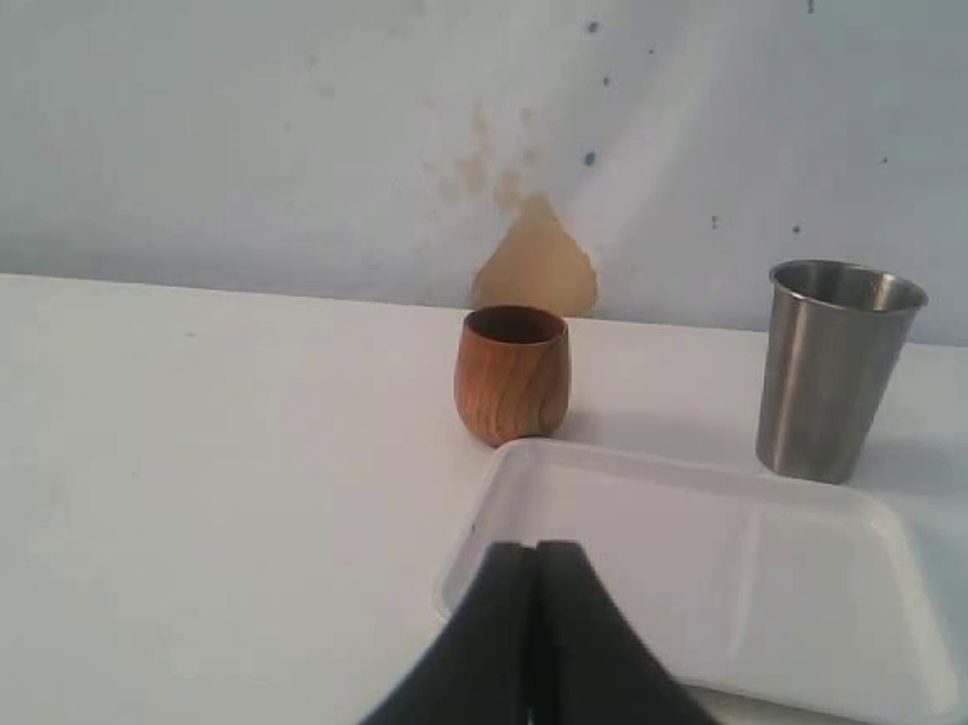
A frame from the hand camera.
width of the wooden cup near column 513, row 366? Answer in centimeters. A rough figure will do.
Approximately 7 centimeters
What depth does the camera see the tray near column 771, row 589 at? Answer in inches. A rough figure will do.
Approximately 16 inches
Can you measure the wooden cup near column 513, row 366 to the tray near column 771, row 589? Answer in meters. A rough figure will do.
Approximately 0.18 meters
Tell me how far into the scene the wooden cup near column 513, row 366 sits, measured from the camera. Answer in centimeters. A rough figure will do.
Approximately 49 centimeters
